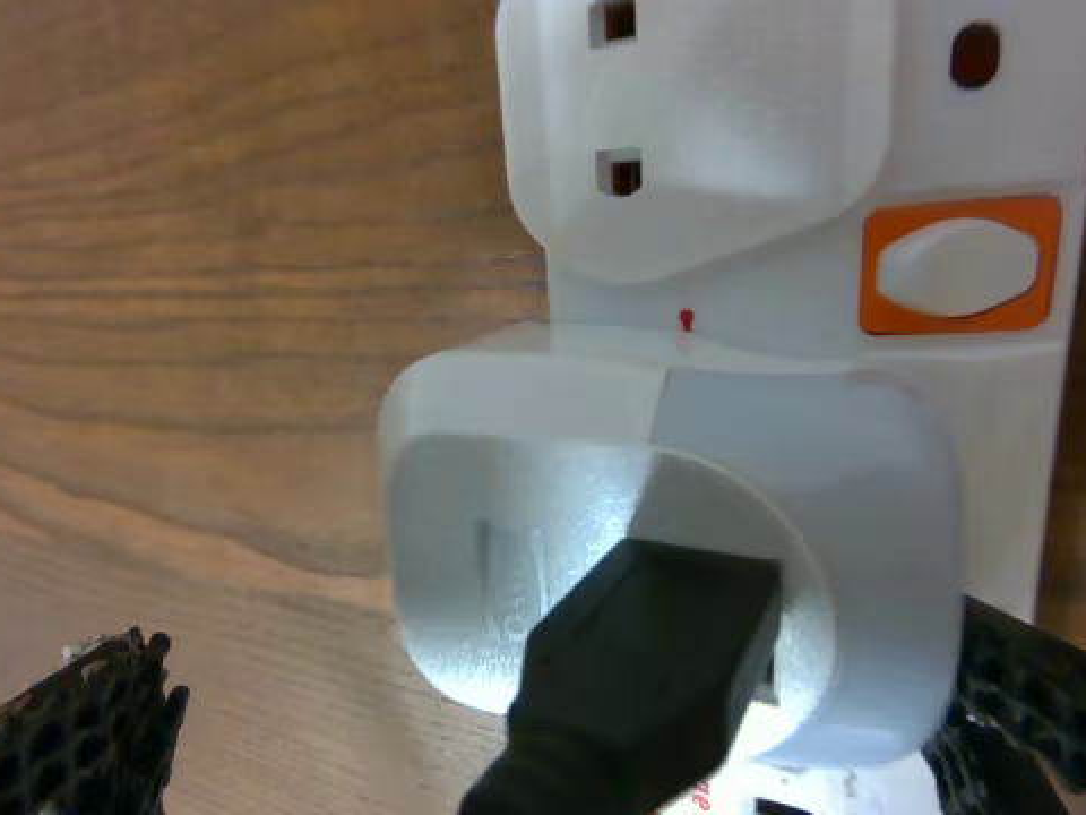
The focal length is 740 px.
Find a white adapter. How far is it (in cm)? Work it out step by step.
Position in the image: (802, 161)
Edge pixels: (475, 345), (1054, 422)
Size in the image = √((1054 − 475)² + (422 − 345)²) = 584 px
Actual size ≈ 7.3 cm
Distance from the camera = focal length × actual size / size in the image = 740 × 7.3 / 584 = 9.2 cm
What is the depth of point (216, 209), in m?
0.169
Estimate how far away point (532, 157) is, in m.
0.100
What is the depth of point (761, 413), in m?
0.072
